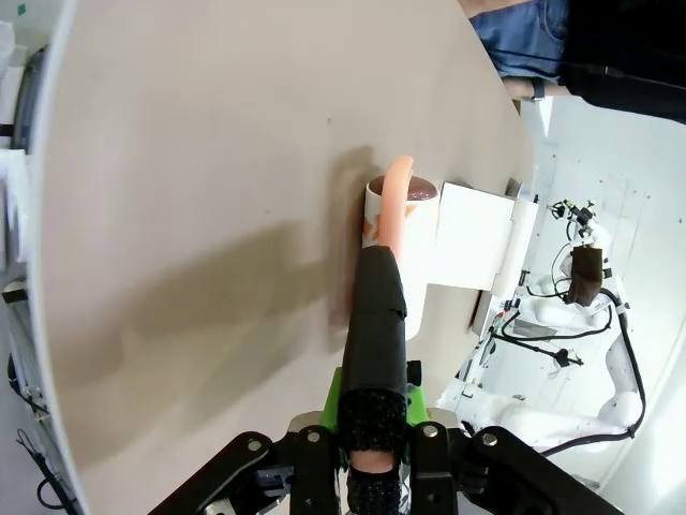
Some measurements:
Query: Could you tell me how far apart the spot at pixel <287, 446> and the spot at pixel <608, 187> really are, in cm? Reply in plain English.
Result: Somewhere around 397.0 centimeters.
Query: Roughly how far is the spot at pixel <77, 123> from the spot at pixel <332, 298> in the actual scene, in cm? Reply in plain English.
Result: Roughly 18.2 centimeters.
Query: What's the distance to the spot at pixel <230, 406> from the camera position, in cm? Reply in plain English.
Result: Close to 18.7 centimeters.
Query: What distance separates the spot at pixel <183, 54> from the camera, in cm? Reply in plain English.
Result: Estimated at 10.8 centimeters.
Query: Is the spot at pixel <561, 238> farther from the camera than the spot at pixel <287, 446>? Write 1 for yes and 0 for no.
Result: 1
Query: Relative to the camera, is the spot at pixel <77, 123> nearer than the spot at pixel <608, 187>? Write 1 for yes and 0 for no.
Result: 1
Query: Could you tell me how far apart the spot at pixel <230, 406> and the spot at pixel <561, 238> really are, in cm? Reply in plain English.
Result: Estimated: 369.5 centimeters.
